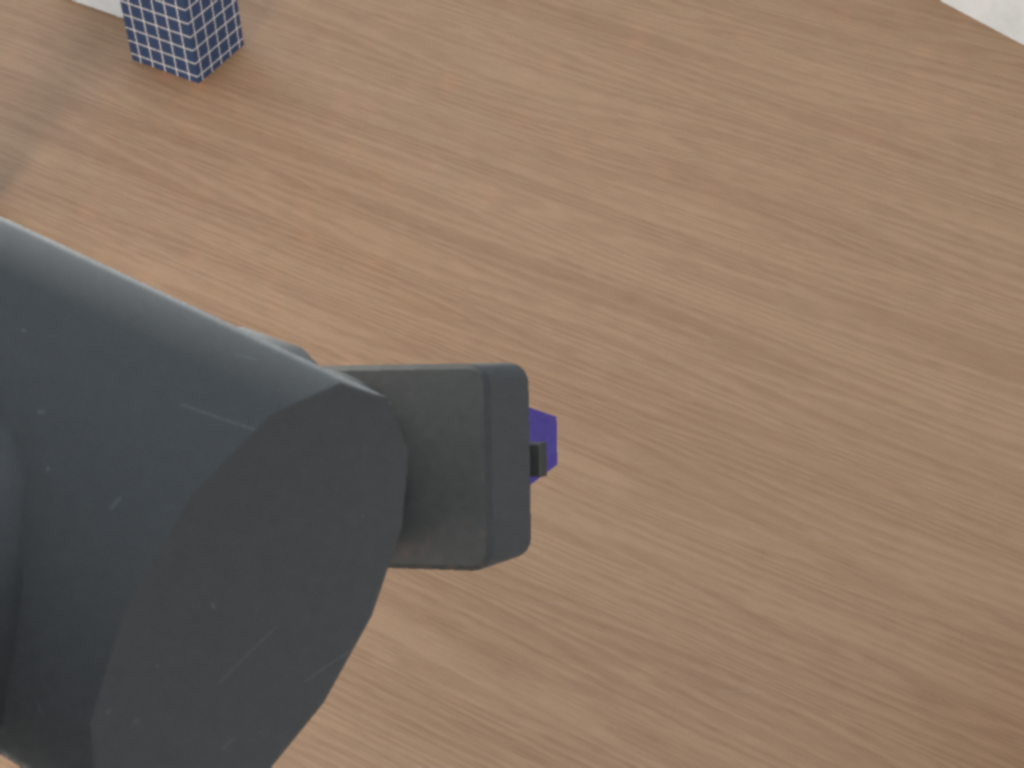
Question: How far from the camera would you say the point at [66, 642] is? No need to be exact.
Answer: 1 foot

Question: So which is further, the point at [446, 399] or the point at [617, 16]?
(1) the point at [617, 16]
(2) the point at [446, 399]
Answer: (1) the point at [617, 16]

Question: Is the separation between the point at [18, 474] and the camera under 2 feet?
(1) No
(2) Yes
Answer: (2) Yes

